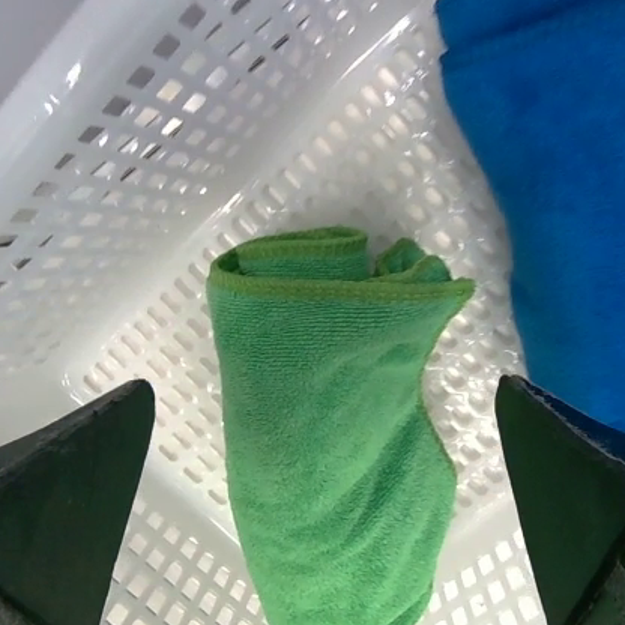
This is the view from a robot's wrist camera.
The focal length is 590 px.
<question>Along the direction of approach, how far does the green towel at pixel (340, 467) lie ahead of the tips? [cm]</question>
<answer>0.6 cm</answer>
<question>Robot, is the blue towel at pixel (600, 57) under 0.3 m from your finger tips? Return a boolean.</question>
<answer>true</answer>
